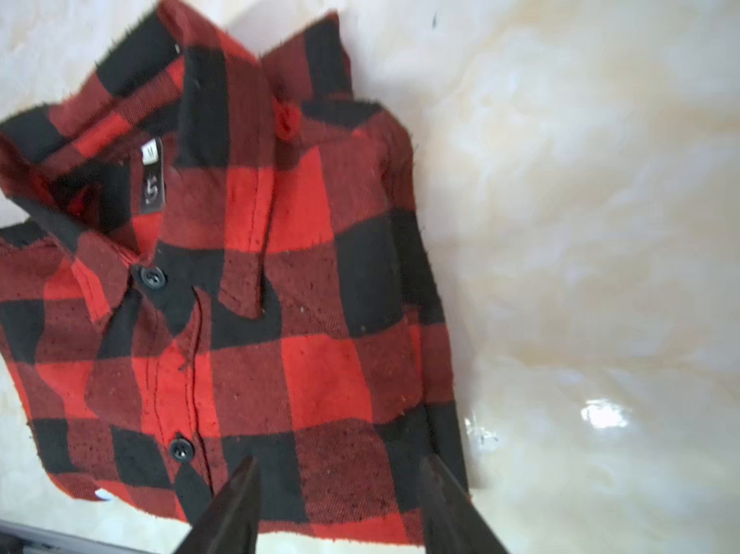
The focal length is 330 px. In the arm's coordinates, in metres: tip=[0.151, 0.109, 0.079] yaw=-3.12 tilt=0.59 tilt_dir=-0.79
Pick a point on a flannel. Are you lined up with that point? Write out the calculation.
Flannel: at (208, 290)
Where the gripper would land: (374, 416)
Error right in the picture ≈ -0.081 m
Error up in the picture ≈ 0.047 m
Picture right, in the arm's axes = (cos(yaw), sin(yaw)) = (cos(-3.12), sin(-3.12)) = (-1.000, -0.022)
Picture up, in the arm's axes = (-sin(yaw), cos(yaw)) = (0.022, -1.000)
Move = error right × picture right + error up × picture up = -0.081 × (-1.000, -0.022) + 0.047 × (0.022, -1.000) = (0.082, -0.045) m
Target = tip + move = (0.151, 0.109) + (0.082, -0.045) = (0.233, 0.064) m
Length of the move = √(0.082² + (-0.045)²) = 0.094 m
Lined up (within 0.02 m)? 0.094 ≥ 0.02, so no
